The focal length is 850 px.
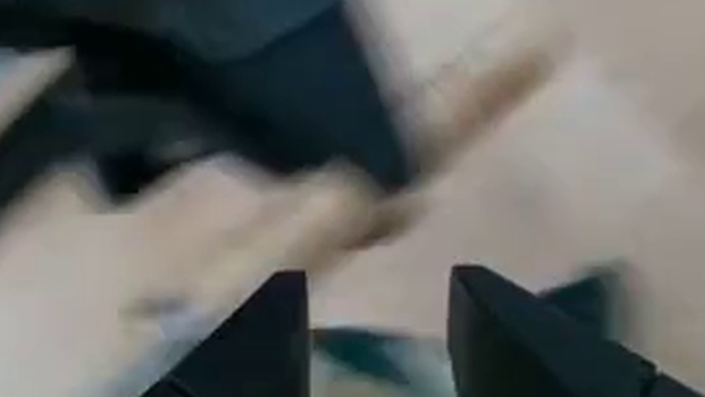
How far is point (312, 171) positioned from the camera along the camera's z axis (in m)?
0.158

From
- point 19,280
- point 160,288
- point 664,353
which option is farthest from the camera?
point 19,280

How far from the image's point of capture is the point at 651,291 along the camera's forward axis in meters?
0.289

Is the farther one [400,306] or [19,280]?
[19,280]

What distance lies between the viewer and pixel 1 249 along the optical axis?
54.8 cm

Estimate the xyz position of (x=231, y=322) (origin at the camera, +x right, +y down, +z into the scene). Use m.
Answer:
(-0.013, 0.013, 0.089)

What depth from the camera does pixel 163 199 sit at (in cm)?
47.1

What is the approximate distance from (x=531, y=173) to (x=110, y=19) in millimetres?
222

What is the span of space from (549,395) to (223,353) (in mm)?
29

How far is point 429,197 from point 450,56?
74 millimetres

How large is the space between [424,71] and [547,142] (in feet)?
0.271

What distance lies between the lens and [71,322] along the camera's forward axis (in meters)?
0.464

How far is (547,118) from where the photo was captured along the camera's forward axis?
1.139ft

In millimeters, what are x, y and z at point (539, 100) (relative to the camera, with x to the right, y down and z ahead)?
(76, -41, 354)

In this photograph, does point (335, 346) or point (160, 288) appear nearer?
point (335, 346)

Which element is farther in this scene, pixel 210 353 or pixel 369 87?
pixel 369 87

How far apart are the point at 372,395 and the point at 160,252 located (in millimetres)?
288

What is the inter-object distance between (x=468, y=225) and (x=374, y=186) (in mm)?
203

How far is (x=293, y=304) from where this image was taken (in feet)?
0.307

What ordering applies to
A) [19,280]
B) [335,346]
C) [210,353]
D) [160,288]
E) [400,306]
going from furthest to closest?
1. [19,280]
2. [160,288]
3. [400,306]
4. [335,346]
5. [210,353]

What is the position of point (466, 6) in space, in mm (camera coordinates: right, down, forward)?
(54, -92, 406)

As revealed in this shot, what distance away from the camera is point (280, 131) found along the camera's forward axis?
14.8 centimetres

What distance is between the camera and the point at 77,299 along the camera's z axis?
0.472 m
